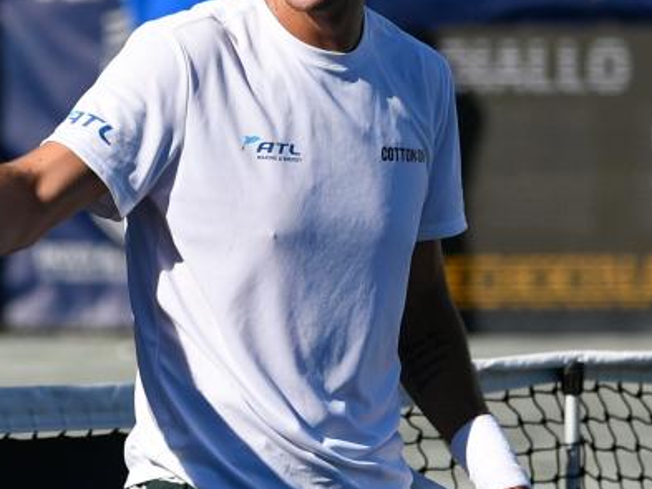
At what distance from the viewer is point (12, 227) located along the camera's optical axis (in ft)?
21.3

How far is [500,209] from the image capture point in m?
24.3

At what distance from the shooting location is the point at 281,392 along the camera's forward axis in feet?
22.4

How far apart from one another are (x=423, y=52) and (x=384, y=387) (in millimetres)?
657

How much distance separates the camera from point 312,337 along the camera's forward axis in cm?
684

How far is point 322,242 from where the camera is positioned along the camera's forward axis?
271 inches

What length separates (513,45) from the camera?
24525mm

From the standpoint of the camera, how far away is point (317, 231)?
22.6 feet

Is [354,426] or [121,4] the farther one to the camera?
[121,4]

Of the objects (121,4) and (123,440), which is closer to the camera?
(123,440)

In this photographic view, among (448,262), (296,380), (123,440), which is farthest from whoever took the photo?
(448,262)

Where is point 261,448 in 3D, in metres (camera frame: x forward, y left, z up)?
(6.77, 0.09, -0.28)

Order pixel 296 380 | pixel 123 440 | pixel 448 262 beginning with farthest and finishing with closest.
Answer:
pixel 448 262 > pixel 123 440 > pixel 296 380

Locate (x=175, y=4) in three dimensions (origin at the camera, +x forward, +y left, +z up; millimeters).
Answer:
(21926, 664, 1059)

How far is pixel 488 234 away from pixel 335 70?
679 inches

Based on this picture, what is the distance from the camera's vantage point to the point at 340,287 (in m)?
6.90

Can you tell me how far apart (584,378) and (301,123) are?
230cm

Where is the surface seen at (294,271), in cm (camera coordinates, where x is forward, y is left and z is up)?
(683, 4, -4)

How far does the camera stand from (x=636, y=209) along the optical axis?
24539 millimetres

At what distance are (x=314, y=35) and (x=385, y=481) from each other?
0.64m

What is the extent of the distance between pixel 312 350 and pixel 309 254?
0.44 ft

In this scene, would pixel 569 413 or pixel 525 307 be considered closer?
pixel 569 413

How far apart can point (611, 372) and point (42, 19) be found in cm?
1582
